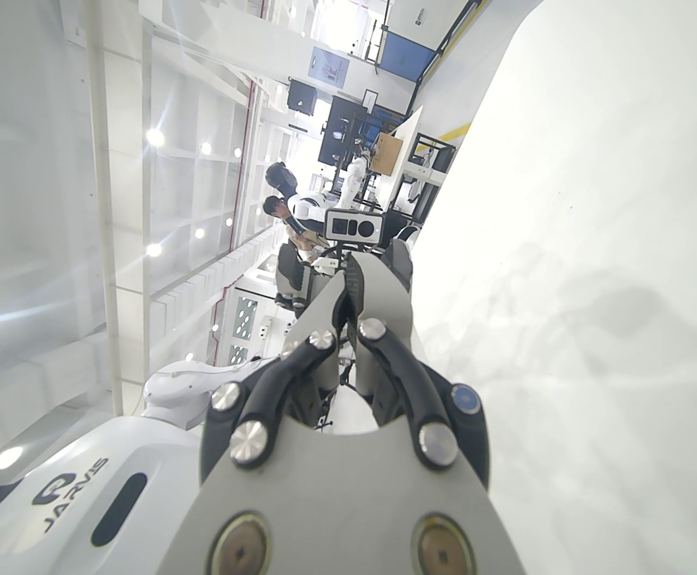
The image puts the spot at column 457, row 115 at a depth of 93.7 inches.
From the lens, the spot at column 552, row 24 is about 14.1 inches away.
The Euclidean distance from the spot at column 83, row 537 to the spot at column 171, row 505 measures 3.2 inches.
The spot at column 83, row 537 appears at a camera distance of 9.7 inches.
